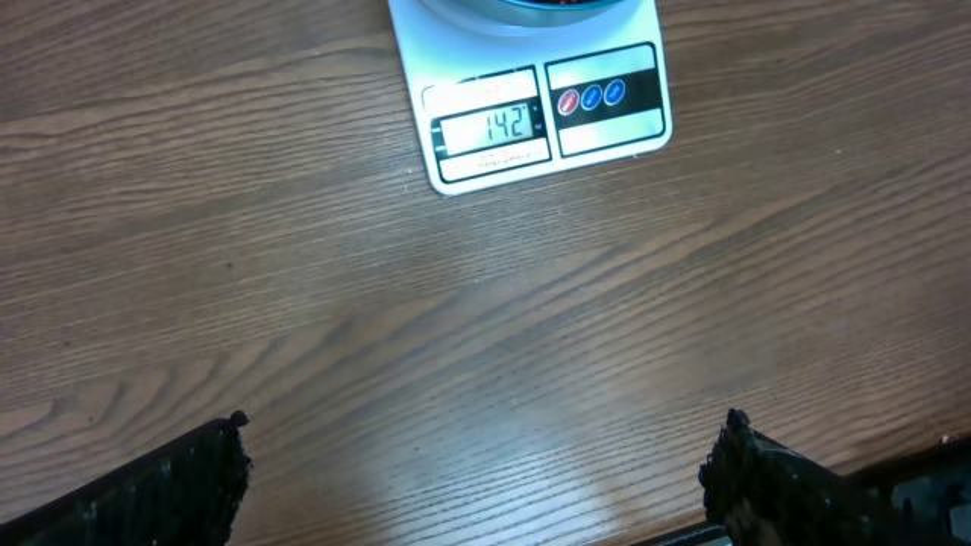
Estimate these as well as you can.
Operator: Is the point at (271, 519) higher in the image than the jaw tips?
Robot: no
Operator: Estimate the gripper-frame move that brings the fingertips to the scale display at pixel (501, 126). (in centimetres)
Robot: right: 0.9 cm, then up: 2.2 cm, then forward: 23.1 cm
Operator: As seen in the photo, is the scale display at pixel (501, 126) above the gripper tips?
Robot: yes
